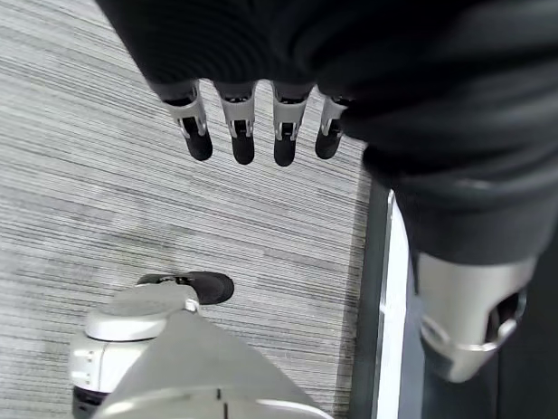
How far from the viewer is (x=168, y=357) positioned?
0.109 metres

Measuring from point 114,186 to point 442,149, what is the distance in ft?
2.066

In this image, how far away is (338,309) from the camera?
68.5 centimetres

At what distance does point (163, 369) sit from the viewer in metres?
0.097

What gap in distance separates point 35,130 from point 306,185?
0.564 metres

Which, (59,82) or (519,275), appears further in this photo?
(59,82)

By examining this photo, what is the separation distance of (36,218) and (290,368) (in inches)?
22.93

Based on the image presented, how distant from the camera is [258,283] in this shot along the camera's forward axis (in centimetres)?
62.9

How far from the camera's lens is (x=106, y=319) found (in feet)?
0.693

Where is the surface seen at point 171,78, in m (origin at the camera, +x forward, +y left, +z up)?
(0.083, 0.031, 0.037)

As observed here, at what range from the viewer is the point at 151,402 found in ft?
0.244

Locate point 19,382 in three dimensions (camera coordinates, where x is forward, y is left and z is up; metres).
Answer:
(0.455, 0.431, -0.287)

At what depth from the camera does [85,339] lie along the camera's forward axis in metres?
0.208

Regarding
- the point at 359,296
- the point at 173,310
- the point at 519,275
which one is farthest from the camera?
the point at 359,296

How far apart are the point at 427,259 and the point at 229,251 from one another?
0.577 m

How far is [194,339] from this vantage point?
0.438 ft

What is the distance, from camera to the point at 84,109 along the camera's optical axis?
22.87 inches

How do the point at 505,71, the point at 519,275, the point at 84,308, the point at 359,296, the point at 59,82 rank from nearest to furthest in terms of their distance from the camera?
the point at 505,71 → the point at 519,275 → the point at 84,308 → the point at 59,82 → the point at 359,296

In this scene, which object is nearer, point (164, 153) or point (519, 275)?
point (519, 275)

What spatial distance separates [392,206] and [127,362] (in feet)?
1.860

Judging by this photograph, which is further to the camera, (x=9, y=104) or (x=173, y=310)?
(x=9, y=104)

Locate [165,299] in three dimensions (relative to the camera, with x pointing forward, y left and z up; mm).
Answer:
(275, 112, -88)

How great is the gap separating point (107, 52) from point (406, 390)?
0.928 metres
